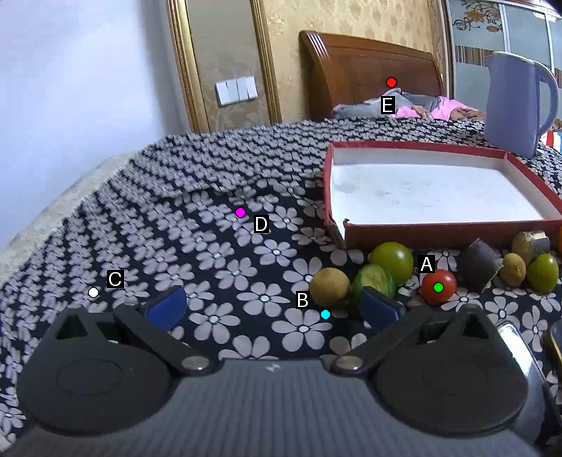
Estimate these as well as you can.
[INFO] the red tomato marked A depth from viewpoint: 154 millimetres.
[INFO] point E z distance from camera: 1391 millimetres.
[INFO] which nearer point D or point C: Point C.
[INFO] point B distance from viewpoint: 168 millimetres.
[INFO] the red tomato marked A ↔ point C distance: 299 millimetres.
